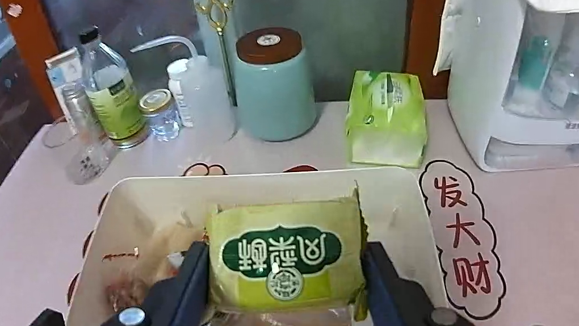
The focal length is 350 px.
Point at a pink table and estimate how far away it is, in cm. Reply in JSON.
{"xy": [567, 279], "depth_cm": 28.6}
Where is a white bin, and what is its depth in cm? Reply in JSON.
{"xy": [419, 199], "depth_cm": 29.6}
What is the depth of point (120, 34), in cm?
49.7
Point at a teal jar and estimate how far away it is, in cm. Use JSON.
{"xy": [275, 91], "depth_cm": 43.5}
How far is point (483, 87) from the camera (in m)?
0.351
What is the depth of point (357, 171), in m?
0.325
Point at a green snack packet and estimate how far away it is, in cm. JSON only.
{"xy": [283, 259], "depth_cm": 10.2}
